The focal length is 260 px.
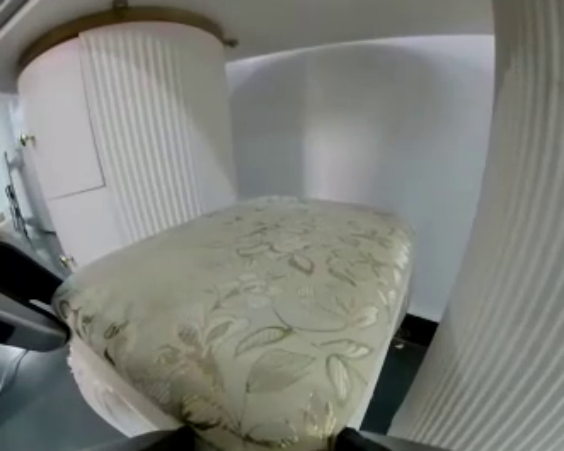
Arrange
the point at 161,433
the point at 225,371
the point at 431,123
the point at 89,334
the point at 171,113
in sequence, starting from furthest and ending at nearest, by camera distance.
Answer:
the point at 431,123 > the point at 171,113 > the point at 89,334 > the point at 225,371 > the point at 161,433

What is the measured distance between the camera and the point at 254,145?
2.390 ft

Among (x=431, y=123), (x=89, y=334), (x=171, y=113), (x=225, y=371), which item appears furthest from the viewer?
(x=431, y=123)

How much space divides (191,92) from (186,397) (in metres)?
0.424

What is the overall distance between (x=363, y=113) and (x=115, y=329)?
638mm

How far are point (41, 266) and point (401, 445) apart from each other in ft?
0.905

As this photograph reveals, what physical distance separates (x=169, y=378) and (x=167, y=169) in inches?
15.35

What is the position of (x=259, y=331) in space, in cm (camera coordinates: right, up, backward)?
(-0.9, -4.4, -10.1)

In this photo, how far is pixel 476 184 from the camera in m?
0.515

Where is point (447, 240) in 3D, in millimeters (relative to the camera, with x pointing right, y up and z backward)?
(392, -18, -568)

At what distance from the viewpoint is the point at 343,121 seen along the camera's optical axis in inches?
24.23

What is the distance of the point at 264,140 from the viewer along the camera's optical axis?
70.8 centimetres

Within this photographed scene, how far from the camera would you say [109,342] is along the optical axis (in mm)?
100

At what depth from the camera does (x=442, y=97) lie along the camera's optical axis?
0.491 meters

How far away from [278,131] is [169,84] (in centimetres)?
35.7

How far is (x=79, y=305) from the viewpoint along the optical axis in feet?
0.390

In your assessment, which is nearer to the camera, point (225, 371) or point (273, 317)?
point (225, 371)

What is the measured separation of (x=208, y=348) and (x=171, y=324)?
0.077ft

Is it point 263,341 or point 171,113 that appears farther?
point 171,113

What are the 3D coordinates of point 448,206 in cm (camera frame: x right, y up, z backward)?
(38.3, 6.1, -55.9)

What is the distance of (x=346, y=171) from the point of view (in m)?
0.643

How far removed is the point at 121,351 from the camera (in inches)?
3.77

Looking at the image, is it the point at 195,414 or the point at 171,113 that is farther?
the point at 171,113
